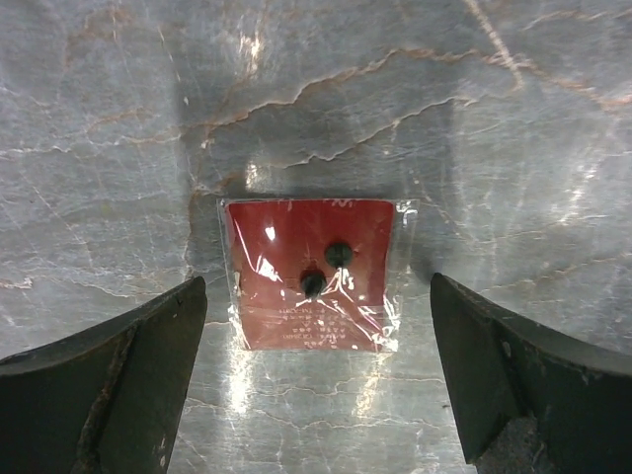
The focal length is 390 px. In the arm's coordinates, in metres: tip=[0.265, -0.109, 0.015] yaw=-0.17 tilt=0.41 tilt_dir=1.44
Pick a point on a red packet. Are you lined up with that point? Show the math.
Red packet: at (279, 239)
Spot straight below the gripper: (316, 285)
Offset right in the picture ~ -0.013 m
Offset up in the picture ~ 0.019 m
Picture right, in the arm's axes = (cos(yaw), sin(yaw)) = (cos(-0.17), sin(-0.17)) = (0.986, -0.169)
Picture up, in the arm's axes = (-sin(yaw), cos(yaw)) = (0.169, 0.986)
Move = offset right * picture right + offset up * picture up = -0.013 * (0.986, -0.169) + 0.019 * (0.169, 0.986) = (-0.010, 0.021) m
Goal = tip + move = (0.265, -0.109) + (-0.010, 0.021) = (0.255, -0.088) m
Distance to move = sqrt((-0.010)**2 + 0.021**2) = 0.023 m
Lined up (within 0.02 m)? 0.023 >= 0.02, so no
